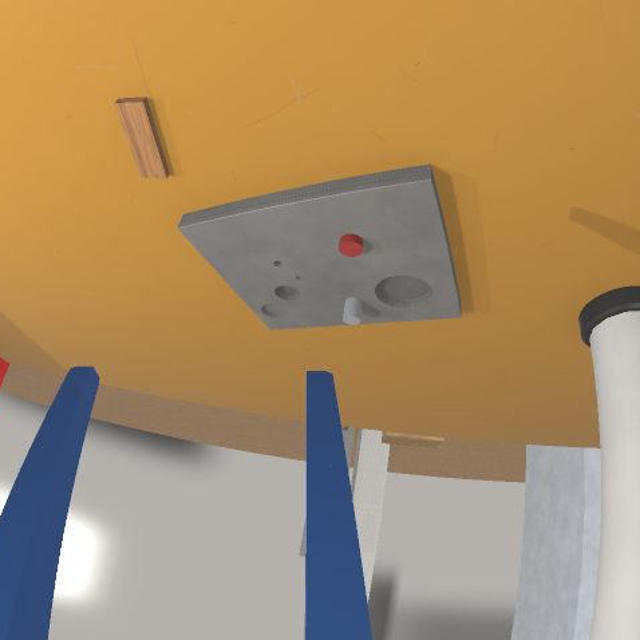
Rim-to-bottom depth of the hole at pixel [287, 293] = 0.9 cm
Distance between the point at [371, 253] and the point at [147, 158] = 17.2 cm
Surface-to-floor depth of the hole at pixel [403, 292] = 0.9 cm
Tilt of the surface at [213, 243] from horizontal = 0 degrees
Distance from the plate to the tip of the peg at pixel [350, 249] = 0.7 cm
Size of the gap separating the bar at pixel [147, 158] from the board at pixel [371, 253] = 4.1 cm
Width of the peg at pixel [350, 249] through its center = 1.7 cm
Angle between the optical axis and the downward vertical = 61 degrees
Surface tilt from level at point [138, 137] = 0 degrees
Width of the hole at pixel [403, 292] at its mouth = 4.8 cm
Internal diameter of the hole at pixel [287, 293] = 2.3 cm
